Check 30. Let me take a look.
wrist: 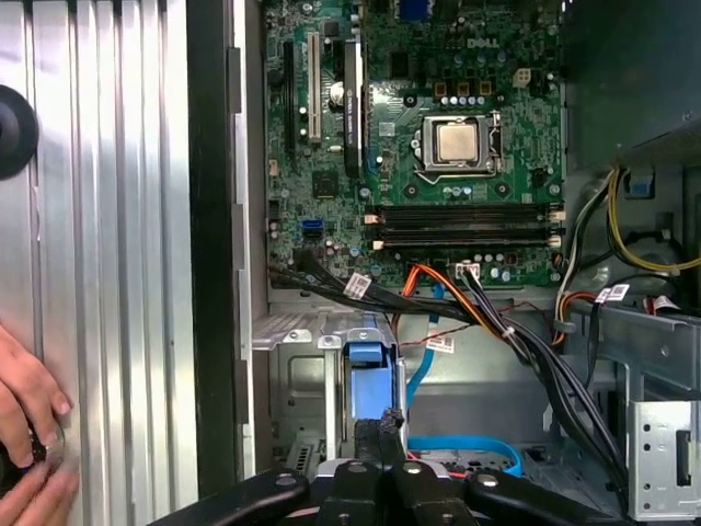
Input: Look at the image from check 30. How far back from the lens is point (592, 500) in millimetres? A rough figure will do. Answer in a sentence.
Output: I'd estimate 307 mm.
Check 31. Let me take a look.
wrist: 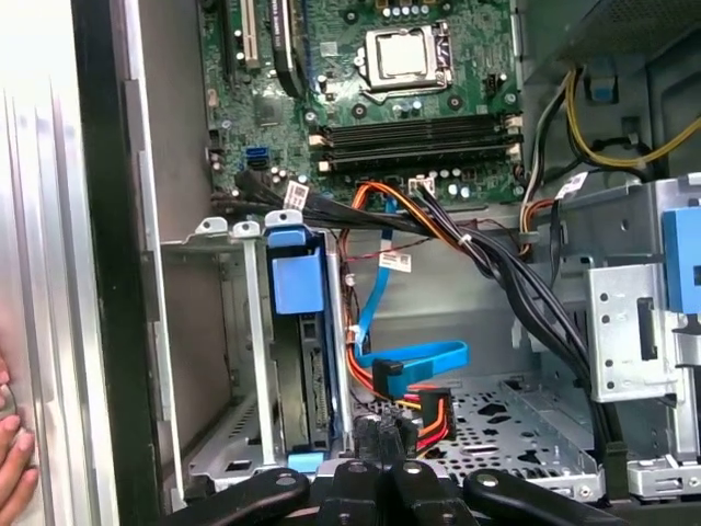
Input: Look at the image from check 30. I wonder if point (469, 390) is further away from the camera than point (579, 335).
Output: Yes.
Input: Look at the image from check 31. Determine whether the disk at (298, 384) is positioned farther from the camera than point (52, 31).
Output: No.
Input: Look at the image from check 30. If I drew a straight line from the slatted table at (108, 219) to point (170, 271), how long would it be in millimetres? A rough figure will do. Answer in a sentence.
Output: That's roughly 72 mm.
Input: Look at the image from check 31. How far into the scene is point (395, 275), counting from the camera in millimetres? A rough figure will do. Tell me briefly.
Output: Roughly 358 mm from the viewpoint.
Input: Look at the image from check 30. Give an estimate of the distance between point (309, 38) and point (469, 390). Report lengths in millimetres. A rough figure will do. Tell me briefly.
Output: About 324 mm apart.
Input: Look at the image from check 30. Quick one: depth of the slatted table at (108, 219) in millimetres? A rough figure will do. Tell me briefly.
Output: Looks like 383 mm.
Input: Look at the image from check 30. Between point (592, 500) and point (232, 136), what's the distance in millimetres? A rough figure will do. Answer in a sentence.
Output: The distance is about 340 mm.
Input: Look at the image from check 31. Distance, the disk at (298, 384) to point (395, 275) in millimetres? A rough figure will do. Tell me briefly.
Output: About 170 mm.
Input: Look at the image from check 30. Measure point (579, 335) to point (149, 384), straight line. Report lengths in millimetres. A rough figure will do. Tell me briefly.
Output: Estimated: 360 mm.
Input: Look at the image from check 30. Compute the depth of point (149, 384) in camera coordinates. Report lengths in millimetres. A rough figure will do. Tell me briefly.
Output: 387 mm, roughly.
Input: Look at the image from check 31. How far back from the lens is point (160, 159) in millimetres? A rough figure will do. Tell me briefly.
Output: Estimated at 250 mm.
